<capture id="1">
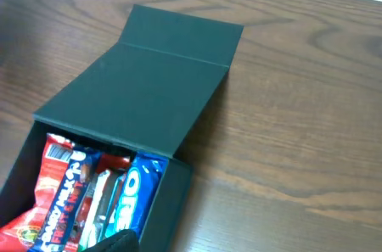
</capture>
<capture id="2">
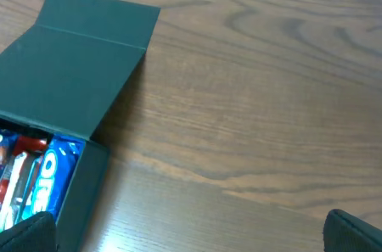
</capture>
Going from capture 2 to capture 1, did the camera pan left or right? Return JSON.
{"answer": "left"}

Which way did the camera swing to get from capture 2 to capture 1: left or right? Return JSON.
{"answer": "left"}

